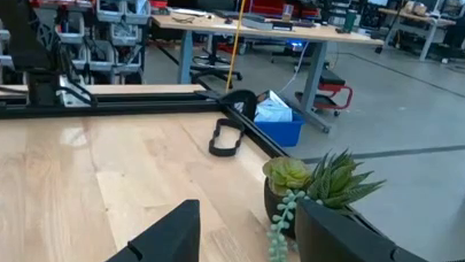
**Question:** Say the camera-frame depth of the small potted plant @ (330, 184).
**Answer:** About 426 millimetres from the camera.

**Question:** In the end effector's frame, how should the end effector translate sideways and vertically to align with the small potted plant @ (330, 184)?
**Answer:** The gripper should go 125 millimetres to the right and 130 millimetres down.

